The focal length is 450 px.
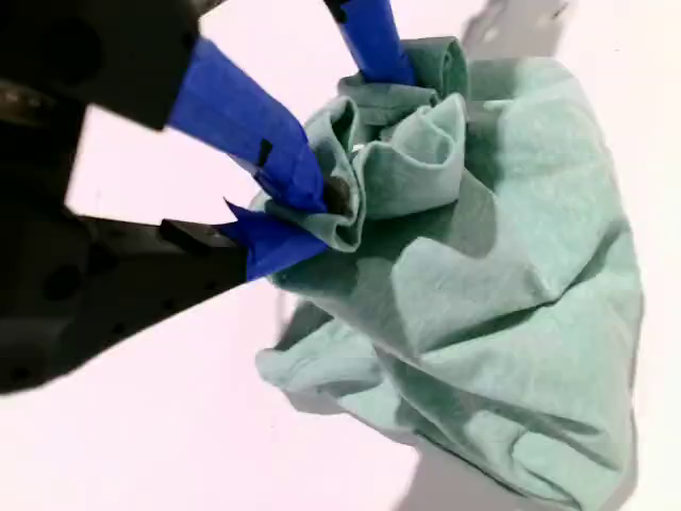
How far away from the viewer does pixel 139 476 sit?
243mm

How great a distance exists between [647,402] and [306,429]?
0.122m

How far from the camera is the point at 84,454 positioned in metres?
0.280

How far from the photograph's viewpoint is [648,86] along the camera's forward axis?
150mm

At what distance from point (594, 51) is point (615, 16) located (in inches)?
0.55

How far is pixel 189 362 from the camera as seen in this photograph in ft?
0.812

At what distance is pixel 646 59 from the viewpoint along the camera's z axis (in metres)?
0.153

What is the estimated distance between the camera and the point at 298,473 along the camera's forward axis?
0.185m

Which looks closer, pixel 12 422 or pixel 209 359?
pixel 209 359

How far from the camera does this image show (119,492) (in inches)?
9.82

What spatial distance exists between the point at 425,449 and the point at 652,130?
0.441ft

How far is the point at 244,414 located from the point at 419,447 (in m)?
0.093

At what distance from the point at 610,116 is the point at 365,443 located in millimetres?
151

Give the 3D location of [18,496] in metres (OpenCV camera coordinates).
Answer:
(-0.230, 0.184, 0.314)

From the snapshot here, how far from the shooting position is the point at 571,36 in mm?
169

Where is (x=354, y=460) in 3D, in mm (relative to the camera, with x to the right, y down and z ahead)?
(-3, 87, 171)

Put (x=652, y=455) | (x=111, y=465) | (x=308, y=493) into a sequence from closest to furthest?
1. (x=652, y=455)
2. (x=308, y=493)
3. (x=111, y=465)

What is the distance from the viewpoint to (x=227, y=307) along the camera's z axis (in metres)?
0.240

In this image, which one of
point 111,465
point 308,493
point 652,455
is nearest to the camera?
point 652,455

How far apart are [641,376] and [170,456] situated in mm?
216

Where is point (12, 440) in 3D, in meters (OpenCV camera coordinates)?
(-0.254, 0.155, 0.341)

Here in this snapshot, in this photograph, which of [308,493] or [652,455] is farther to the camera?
[308,493]

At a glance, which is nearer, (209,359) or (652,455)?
(652,455)
